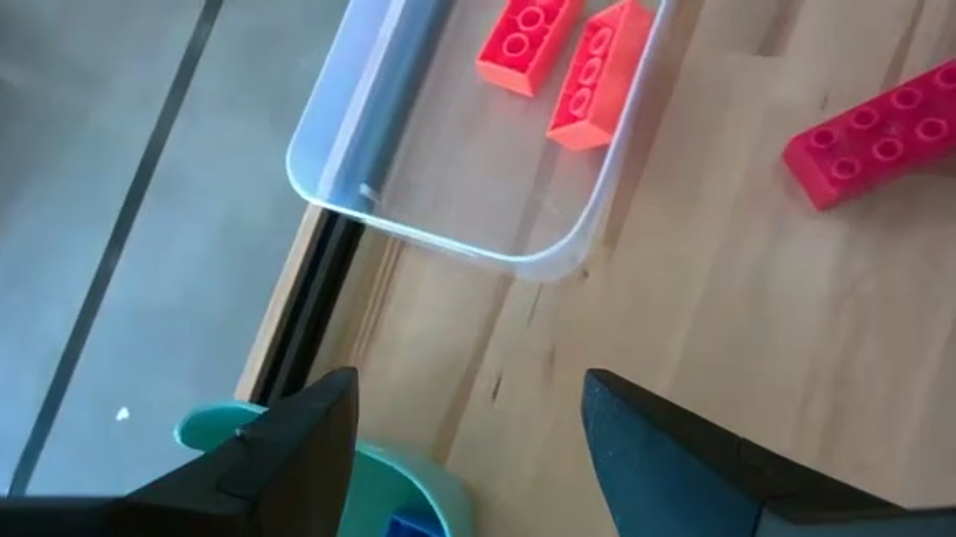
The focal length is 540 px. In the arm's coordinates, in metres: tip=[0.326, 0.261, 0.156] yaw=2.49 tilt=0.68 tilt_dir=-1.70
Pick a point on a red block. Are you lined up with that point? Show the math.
Red block: at (892, 134)
Spot straight below the gripper: (582, 413)
Error right in the image: about 0.134 m
Error up in the image: about 0.110 m
Image right, in the arm's axes = (cos(yaw), sin(yaw)) = (cos(2.49), sin(2.49)) = (-0.795, 0.606)
Image up, in the arm's axes = (-sin(yaw), cos(yaw)) = (-0.606, -0.795)
Move = error right * image right + error up * image up = 0.134 * (-0.795, 0.606) + 0.110 * (-0.606, -0.795) = (-0.173, -0.006) m
Target = tip + move = (0.326, 0.261) + (-0.173, -0.006) = (0.153, 0.255) m
Length of the move = sqrt((-0.173)^2 + (-0.006)^2) = 0.173 m
Lined up (within 0.02 m)? 0.173 >= 0.02, so no
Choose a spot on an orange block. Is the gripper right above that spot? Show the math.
Orange block: at (598, 81)
Spot straight below the gripper: (582, 413)
Error right in the image: about 0.023 m
Error up in the image: about 0.152 m
Image right, in the arm's axes = (cos(yaw), sin(yaw)) = (cos(2.49), sin(2.49)) = (-0.795, 0.606)
Image up, in the arm's axes = (-sin(yaw), cos(yaw)) = (-0.606, -0.795)
Move = error right * image right + error up * image up = 0.023 * (-0.795, 0.606) + 0.152 * (-0.606, -0.795) = (-0.110, -0.107) m
Target = tip + move = (0.326, 0.261) + (-0.110, -0.107) = (0.216, 0.154) m
Length of the move = sqrt((-0.110)^2 + (-0.107)^2) = 0.153 m
Lined up (within 0.02 m)? 0.153 >= 0.02, so no
